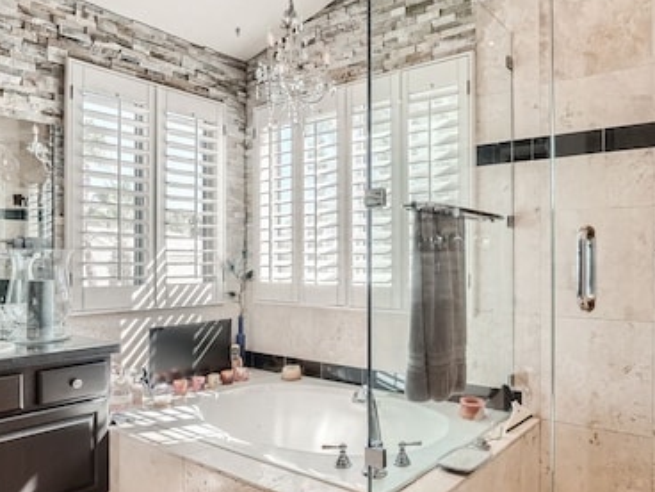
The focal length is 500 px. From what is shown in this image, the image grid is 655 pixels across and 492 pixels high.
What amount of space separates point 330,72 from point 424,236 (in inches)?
65.3

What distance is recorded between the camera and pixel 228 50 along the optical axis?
3623 mm

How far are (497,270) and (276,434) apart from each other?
1607 mm

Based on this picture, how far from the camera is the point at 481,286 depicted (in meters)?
2.16

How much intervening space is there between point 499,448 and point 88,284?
7.70 ft

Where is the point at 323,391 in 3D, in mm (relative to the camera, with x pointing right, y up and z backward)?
(-5, -865, -3010)

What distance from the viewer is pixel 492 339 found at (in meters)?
2.21

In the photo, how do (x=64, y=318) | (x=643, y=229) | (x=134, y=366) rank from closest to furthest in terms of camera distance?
(x=643, y=229) < (x=64, y=318) < (x=134, y=366)

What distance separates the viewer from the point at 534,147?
2315 millimetres

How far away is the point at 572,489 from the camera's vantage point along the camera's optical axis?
2148 mm

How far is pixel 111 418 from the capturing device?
8.56 feet

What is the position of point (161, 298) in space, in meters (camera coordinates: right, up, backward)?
(-0.99, -0.33, -3.29)

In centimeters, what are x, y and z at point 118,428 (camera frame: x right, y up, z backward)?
(-94, -85, -250)

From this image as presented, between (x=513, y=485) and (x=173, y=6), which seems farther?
(x=173, y=6)

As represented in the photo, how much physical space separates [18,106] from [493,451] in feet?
9.27

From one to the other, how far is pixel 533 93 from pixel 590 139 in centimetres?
38

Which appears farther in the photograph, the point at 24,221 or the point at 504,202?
the point at 24,221

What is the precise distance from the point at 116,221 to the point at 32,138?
566mm

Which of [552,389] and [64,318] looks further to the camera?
[64,318]

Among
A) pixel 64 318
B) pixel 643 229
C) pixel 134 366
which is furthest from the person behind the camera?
pixel 134 366

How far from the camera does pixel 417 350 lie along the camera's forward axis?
1958mm

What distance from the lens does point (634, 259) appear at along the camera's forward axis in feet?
6.60

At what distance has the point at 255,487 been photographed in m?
1.83
